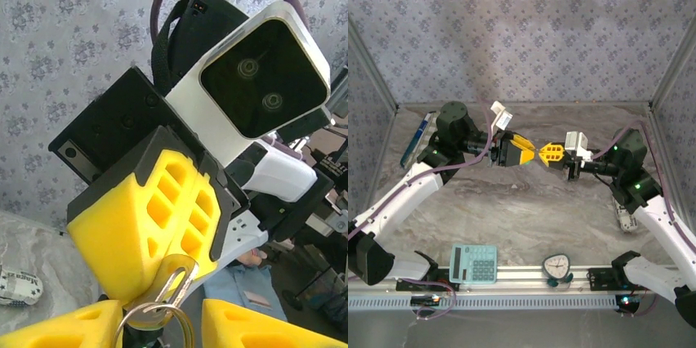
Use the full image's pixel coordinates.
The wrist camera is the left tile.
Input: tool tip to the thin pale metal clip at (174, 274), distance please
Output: 13 mm
